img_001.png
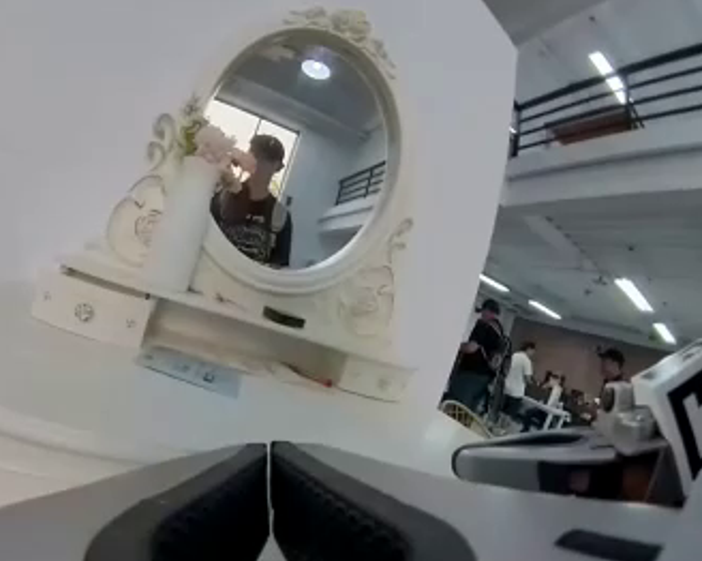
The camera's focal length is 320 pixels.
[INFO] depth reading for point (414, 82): 79.1 centimeters
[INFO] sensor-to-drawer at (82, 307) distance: 33.2 centimeters
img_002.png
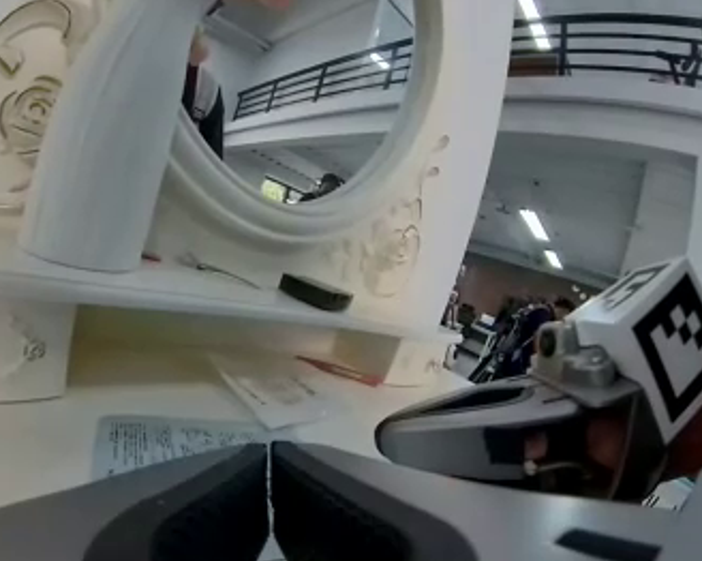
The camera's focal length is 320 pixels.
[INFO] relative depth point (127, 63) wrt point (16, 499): 7.4 centimeters
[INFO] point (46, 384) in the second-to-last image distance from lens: 20.1 centimeters
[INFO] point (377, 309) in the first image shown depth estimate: 77.5 centimeters
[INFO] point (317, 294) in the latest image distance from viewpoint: 32.6 centimeters
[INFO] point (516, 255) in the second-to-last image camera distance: 475.7 centimeters
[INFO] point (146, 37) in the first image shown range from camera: 48.9 centimeters
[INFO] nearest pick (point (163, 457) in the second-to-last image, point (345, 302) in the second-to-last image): point (163, 457) in the second-to-last image
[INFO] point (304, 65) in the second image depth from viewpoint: 382.4 centimeters
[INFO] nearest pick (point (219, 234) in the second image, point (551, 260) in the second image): point (219, 234) in the second image
